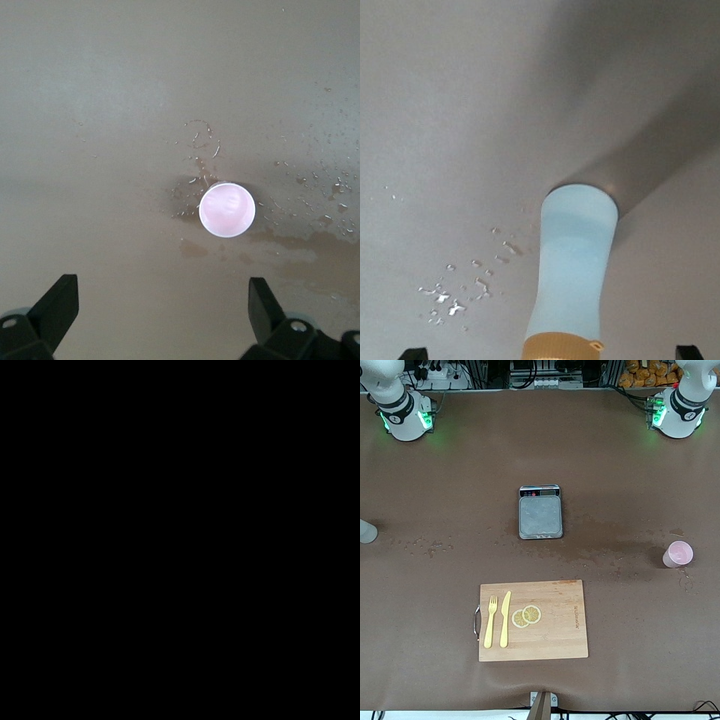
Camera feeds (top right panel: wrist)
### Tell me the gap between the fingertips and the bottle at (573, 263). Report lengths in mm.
157mm.

